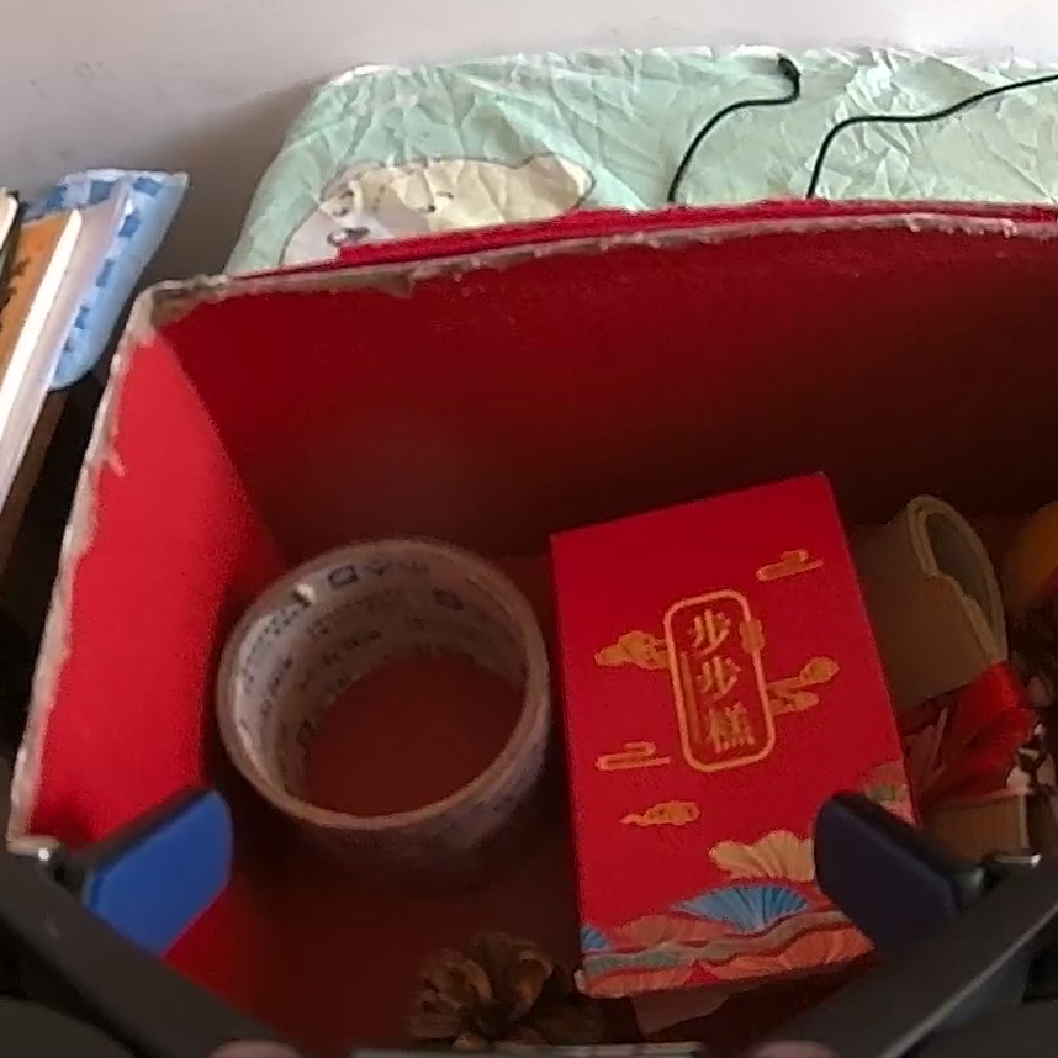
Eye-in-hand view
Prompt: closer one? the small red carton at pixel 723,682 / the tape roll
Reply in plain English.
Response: The small red carton is in front.

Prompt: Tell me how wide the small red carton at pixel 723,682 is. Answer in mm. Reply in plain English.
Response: Somewhere near 80mm.

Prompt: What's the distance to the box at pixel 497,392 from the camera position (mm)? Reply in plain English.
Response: The camera is 242mm from the box at pixel 497,392.

